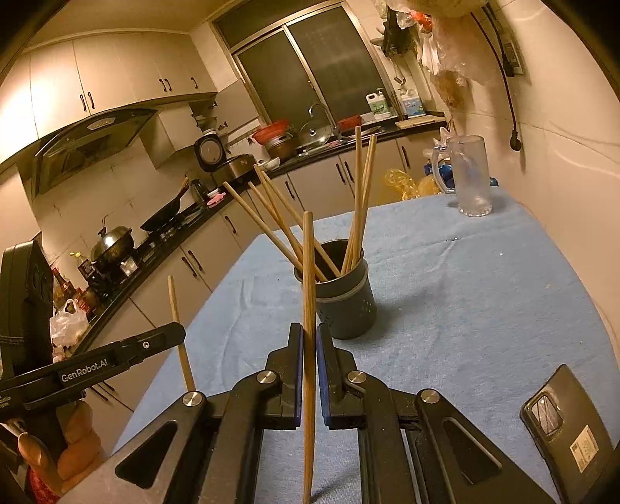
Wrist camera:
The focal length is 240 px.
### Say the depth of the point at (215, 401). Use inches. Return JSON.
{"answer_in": 2.7}

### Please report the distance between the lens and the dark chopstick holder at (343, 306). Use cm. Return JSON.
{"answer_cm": 25.3}

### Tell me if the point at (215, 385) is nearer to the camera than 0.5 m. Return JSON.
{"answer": true}

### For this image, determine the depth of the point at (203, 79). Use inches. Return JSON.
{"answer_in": 57.4}

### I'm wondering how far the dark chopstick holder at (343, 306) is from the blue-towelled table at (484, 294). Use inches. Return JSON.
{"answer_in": 7.4}

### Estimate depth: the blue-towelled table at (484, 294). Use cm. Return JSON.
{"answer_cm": 24.0}

